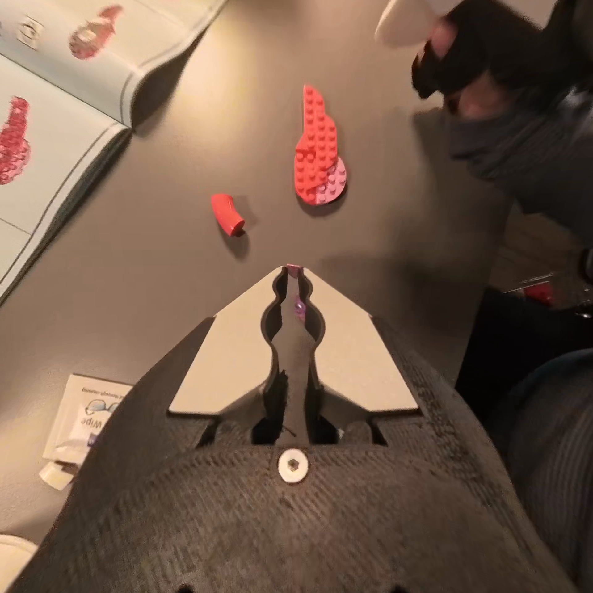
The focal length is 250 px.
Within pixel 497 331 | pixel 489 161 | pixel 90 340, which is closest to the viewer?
pixel 90 340

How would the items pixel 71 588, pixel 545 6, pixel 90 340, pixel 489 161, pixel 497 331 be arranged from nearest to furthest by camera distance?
pixel 71 588, pixel 545 6, pixel 90 340, pixel 489 161, pixel 497 331

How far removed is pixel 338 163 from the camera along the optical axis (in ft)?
0.633

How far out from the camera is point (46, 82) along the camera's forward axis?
6.83 inches

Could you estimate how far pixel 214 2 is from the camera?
0.659 ft

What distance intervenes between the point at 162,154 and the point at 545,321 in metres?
0.459

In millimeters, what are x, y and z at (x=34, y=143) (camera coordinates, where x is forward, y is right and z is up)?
(164, -173, 101)

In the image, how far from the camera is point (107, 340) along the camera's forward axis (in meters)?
0.165

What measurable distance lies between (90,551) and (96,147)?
217 mm

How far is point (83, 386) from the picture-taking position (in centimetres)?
15.9

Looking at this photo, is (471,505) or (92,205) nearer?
(471,505)

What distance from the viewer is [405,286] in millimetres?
196

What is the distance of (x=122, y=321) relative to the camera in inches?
6.60

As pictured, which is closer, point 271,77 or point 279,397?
point 279,397

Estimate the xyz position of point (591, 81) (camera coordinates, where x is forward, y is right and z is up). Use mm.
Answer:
(127, 150, 110)

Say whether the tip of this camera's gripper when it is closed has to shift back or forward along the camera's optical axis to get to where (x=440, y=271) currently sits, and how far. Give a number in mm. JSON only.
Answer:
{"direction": "forward", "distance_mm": 49}

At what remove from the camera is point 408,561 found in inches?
1.54

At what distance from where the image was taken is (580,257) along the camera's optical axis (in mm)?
329

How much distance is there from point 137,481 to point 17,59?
286mm

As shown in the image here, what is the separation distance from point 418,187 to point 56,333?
0.285 m

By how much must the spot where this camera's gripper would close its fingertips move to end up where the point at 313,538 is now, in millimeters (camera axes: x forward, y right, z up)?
(-111, 3, -55)

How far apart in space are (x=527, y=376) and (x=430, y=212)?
23.9 centimetres

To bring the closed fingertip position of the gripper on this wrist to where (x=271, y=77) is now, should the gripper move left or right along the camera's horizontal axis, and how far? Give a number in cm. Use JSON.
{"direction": "left", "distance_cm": 2.0}

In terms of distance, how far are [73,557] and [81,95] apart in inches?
10.09

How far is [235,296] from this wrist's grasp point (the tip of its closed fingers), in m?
0.054

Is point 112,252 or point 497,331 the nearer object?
point 112,252

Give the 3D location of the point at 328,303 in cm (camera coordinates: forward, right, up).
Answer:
(10.5, 1.3, -0.3)
